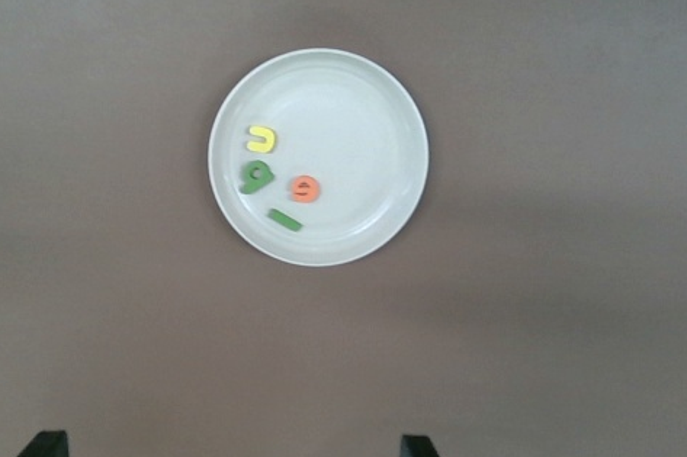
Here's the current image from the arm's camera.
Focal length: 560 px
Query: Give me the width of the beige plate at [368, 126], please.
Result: About 20.0 cm.
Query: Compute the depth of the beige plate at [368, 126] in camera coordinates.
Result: That's 51.8 cm.
